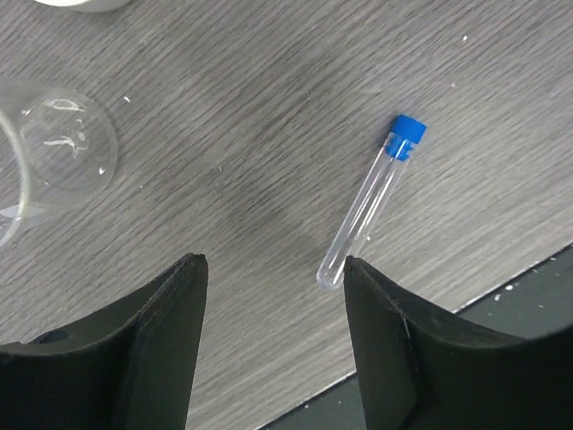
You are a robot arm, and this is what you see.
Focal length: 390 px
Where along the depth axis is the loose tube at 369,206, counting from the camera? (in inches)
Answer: 7.0 inches.
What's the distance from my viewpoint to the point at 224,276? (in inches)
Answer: 7.4 inches.
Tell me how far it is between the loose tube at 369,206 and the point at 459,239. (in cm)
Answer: 4.6 centimetres.
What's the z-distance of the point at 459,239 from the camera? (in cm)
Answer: 18.2 centimetres.
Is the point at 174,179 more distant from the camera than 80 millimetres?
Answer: Yes.
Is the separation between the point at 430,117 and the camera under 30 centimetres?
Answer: Yes.
